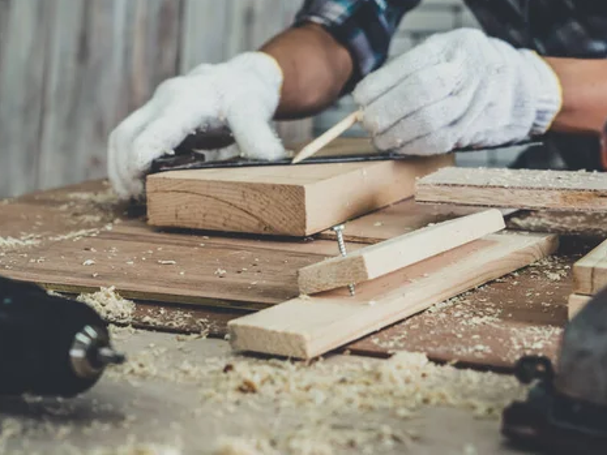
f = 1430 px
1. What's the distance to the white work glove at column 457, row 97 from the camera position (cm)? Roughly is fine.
128
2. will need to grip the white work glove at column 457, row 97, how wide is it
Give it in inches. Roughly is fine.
4
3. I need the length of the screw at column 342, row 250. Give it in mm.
49
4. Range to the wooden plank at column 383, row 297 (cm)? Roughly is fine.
91
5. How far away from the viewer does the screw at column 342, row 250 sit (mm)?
956
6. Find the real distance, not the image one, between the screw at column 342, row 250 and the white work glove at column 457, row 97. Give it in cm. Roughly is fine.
36
